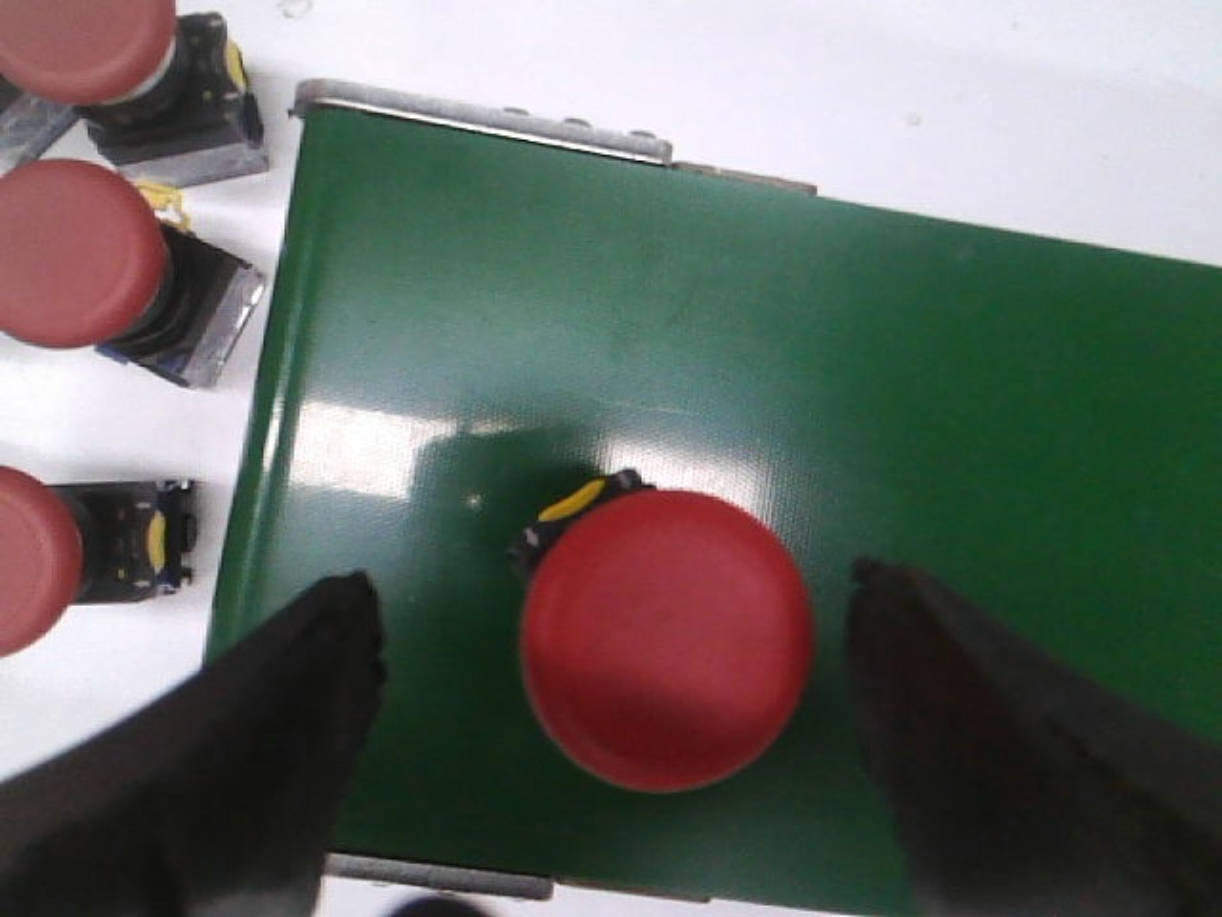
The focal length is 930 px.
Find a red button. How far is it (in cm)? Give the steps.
Location: (669, 625)
Opposite edges: (667, 491), (667, 789)
Size in the image = 789 − 491 = 298 px
Real size ≈ 4.0 cm
Depth = focal length × real size / size in the image = 930 × 4.0 / 298 = 12.5 cm
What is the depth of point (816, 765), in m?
0.20
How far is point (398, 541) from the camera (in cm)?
19.1
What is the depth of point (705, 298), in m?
0.20
